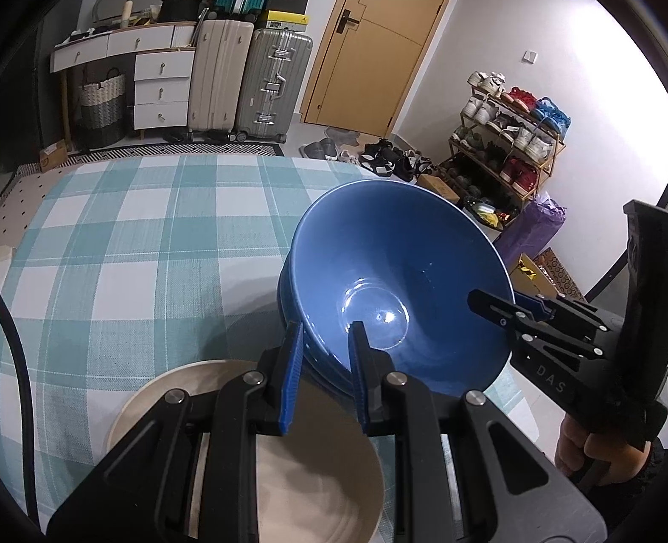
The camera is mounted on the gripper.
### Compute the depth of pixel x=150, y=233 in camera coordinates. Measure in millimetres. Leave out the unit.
263

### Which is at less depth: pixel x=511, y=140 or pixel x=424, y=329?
pixel x=424, y=329

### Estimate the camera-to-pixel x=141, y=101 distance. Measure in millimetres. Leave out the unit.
897

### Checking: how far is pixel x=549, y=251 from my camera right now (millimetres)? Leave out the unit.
1142

